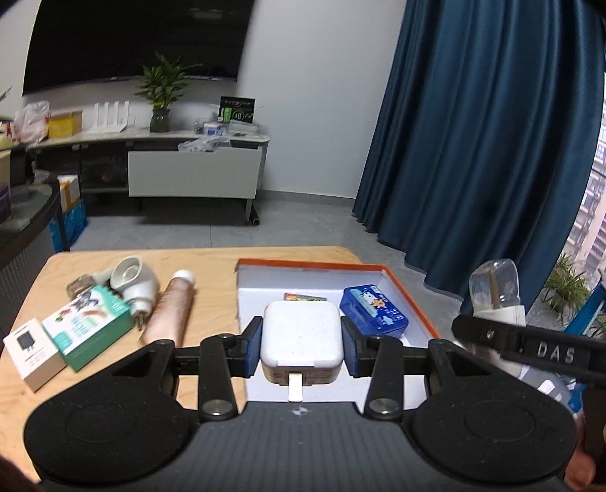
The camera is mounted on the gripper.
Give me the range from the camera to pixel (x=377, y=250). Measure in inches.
about 58 inches

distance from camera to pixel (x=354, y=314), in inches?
about 14 inches

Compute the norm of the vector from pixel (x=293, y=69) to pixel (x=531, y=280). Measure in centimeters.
about 154 centimeters

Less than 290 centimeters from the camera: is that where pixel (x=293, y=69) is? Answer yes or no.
yes

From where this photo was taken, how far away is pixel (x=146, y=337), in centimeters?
about 26 centimeters

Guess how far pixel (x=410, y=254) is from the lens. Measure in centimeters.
about 136 centimeters

